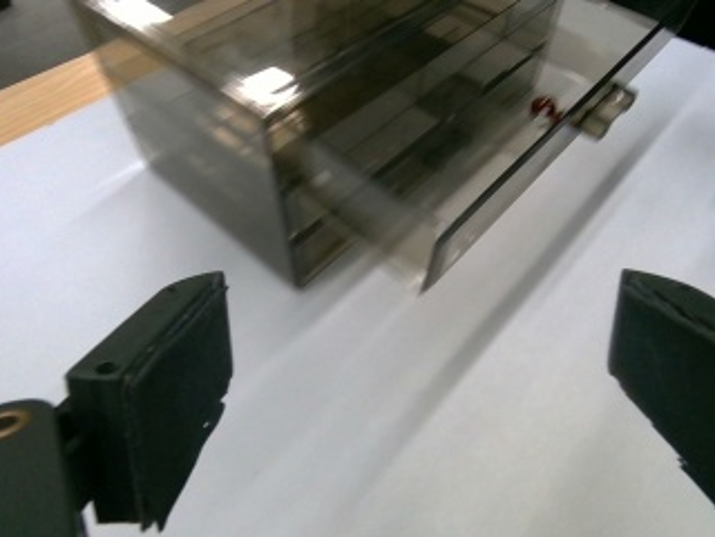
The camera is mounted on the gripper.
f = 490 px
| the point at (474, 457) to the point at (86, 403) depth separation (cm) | 13.5 |
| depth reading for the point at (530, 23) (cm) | 27.2 |
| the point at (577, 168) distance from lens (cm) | 29.7 |
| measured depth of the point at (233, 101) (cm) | 16.6 |
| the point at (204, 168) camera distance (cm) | 22.7 |
